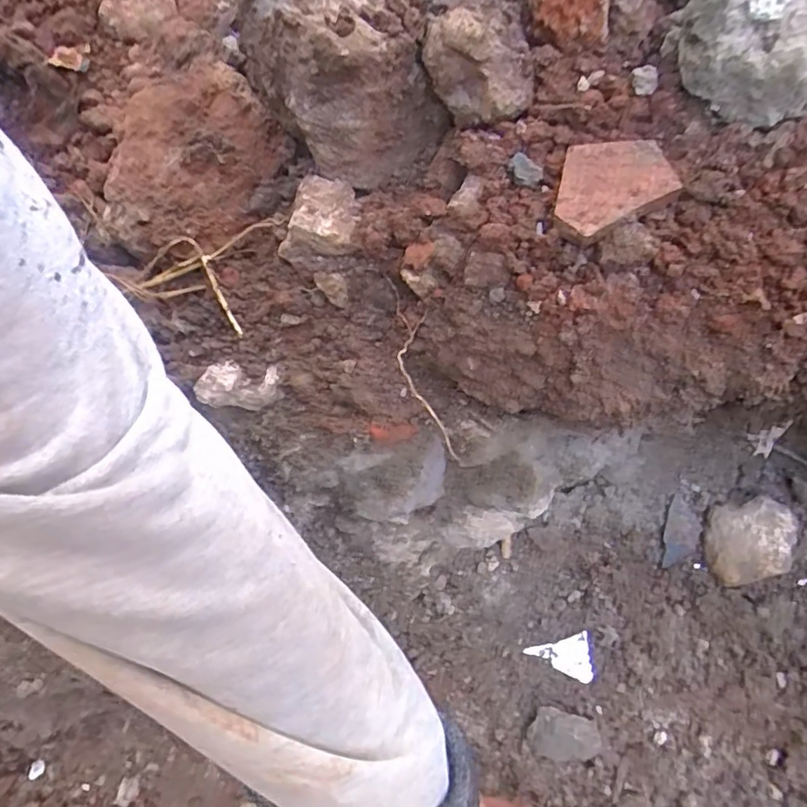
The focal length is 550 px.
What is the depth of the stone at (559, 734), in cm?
38.0
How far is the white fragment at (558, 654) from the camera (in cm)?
39.9
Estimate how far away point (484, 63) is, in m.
0.24
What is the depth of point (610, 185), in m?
0.24
